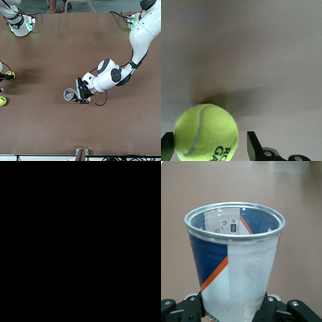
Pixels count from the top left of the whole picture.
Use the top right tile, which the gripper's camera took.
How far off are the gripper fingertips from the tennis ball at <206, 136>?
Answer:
4.6 cm.
